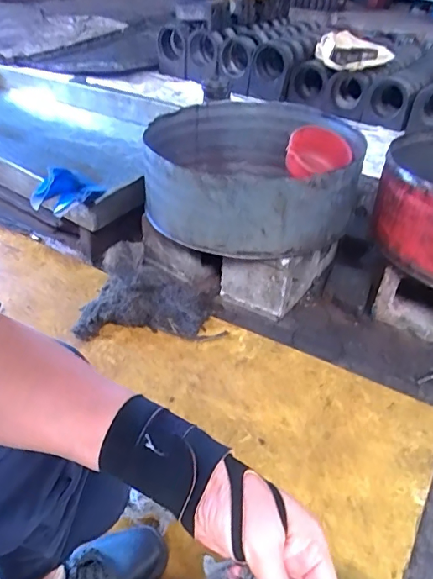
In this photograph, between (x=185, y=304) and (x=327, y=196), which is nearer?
(x=327, y=196)

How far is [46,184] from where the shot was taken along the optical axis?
1.25m

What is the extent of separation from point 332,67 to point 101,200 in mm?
1909

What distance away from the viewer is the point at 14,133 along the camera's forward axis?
6.483ft

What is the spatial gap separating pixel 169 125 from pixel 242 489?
1.26 meters

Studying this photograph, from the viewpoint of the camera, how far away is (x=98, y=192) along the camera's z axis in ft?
4.15

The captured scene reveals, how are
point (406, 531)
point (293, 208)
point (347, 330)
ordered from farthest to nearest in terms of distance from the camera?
point (347, 330) > point (293, 208) > point (406, 531)

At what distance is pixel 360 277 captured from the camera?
123.6 centimetres

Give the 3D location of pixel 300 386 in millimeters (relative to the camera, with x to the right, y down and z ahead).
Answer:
(181, 208, 1018)

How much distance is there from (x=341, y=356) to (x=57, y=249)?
2.938 ft

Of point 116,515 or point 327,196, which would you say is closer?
point 116,515

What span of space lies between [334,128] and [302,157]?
0.372 feet

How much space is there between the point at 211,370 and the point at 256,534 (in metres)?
0.79

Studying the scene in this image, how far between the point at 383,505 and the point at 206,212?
0.68 metres

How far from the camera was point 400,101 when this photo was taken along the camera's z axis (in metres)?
2.36

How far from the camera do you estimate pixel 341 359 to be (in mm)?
1090

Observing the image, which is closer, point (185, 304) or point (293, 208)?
point (293, 208)

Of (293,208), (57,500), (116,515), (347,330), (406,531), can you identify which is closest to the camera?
(57,500)

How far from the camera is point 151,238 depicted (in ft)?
4.38

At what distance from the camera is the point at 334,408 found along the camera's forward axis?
976mm

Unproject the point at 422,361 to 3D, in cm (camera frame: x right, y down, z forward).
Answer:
(46.7, 16.5, 108.8)

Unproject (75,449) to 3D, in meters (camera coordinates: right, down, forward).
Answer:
(-0.101, 0.113, 0.330)

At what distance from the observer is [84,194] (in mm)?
1228
